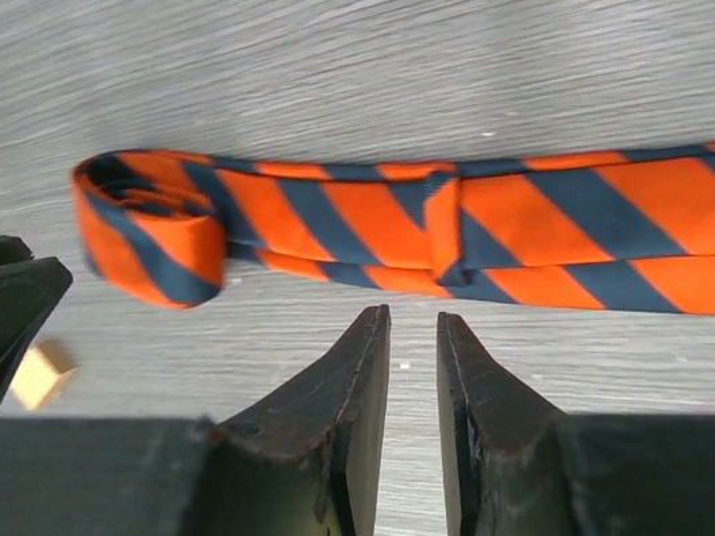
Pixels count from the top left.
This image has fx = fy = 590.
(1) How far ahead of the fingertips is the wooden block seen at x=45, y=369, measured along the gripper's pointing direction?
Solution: 9.2 cm more.
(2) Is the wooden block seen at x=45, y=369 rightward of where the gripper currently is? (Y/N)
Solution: N
